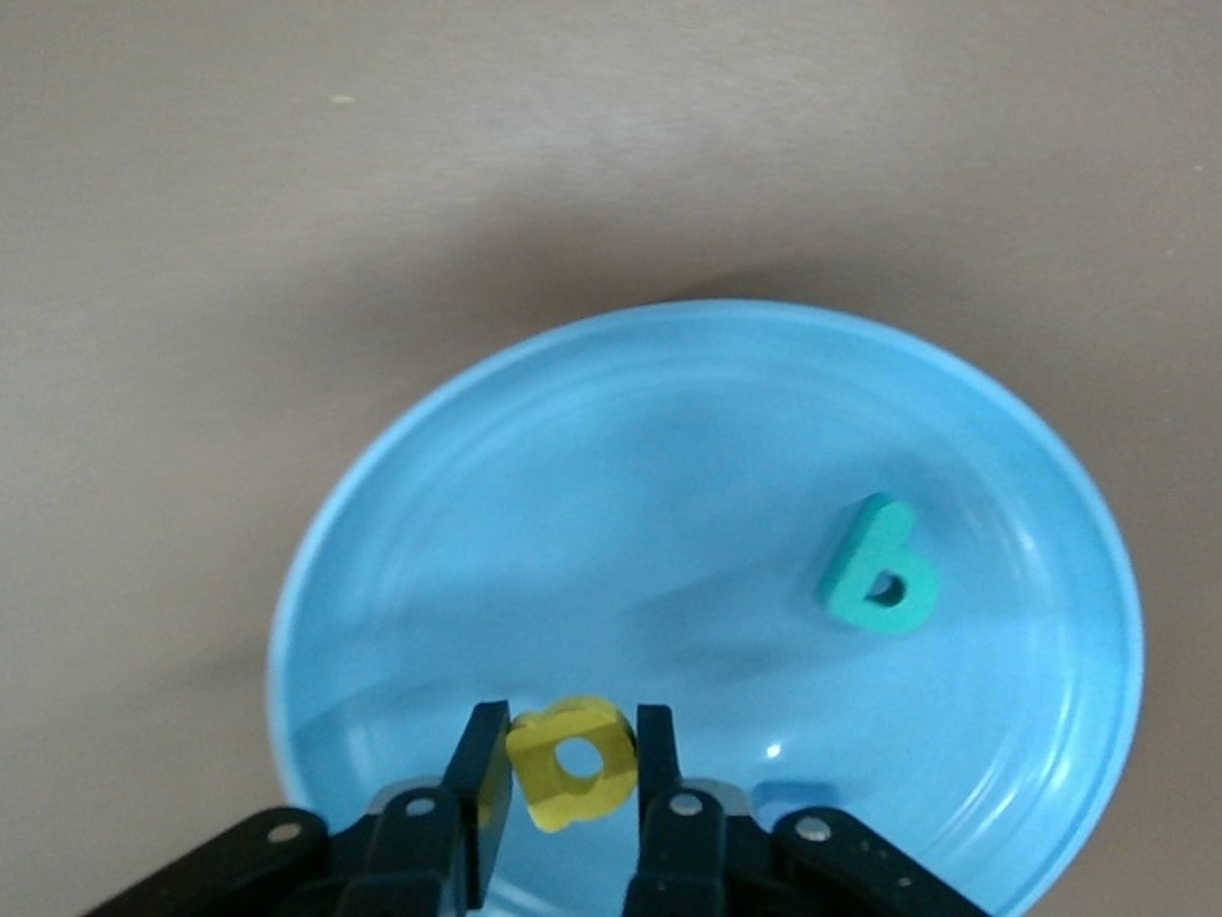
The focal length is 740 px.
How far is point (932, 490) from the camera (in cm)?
16.8
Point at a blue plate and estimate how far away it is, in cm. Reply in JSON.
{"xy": [631, 478], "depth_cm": 17.2}
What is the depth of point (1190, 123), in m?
0.154
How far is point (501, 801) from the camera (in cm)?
14.7
